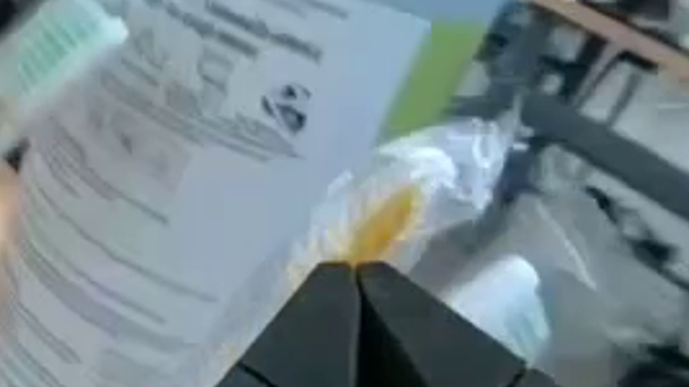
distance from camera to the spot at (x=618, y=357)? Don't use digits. Two hundred forty-five centimetres.
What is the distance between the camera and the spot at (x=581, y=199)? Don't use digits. Two hundred seventy-one centimetres.
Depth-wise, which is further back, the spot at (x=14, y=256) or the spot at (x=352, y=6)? The spot at (x=14, y=256).
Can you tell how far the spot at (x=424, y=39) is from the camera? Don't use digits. Nineteen centimetres.
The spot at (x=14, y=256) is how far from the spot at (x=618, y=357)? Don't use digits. Two hundred forty-two centimetres.
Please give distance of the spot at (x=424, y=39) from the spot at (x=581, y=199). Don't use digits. Two hundred sixty-two centimetres.
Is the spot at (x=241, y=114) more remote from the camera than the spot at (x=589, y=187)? No.
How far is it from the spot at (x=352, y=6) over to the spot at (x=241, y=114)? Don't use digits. Three centimetres.
